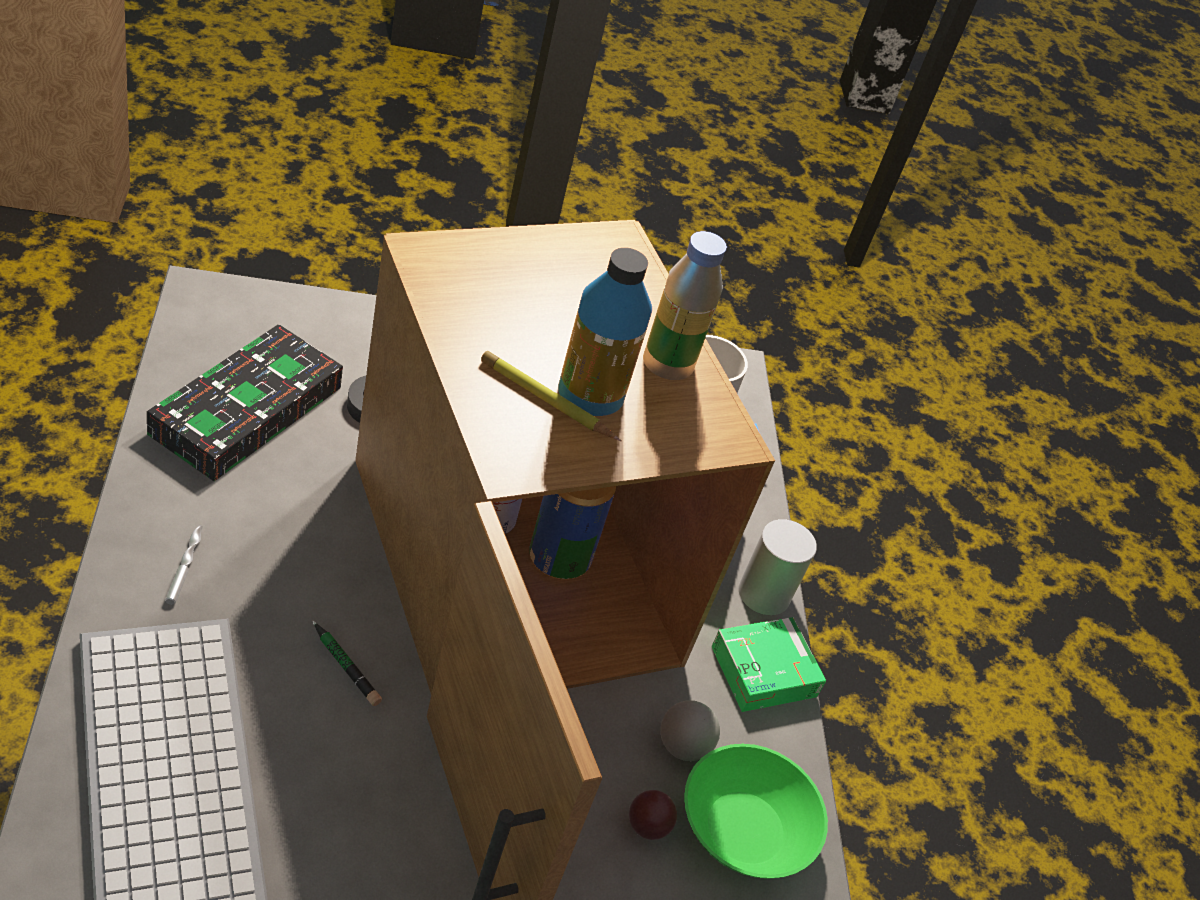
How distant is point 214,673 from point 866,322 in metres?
2.222

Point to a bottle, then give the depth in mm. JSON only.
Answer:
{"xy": [607, 335], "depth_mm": 1101}

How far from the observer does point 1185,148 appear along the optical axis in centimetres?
410.3

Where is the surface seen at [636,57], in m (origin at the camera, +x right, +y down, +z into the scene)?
(0.099, -1.065, 3.795)

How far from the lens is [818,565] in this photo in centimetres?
264.0

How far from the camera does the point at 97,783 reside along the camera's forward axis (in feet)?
3.790

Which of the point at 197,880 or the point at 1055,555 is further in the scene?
the point at 1055,555

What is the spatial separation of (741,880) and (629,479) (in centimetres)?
38.7

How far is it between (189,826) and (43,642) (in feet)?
3.816

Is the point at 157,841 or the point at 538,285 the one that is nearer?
the point at 157,841

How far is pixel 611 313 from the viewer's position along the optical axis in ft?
3.580

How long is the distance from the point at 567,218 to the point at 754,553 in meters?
1.923

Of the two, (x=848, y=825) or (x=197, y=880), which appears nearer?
(x=197, y=880)

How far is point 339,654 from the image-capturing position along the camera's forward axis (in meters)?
1.296

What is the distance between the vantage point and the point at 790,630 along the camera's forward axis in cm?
140.5

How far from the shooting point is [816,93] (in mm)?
3867

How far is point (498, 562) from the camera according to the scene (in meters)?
1.035

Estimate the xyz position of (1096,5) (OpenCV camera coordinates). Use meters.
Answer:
(1.657, -1.483, 4.668)
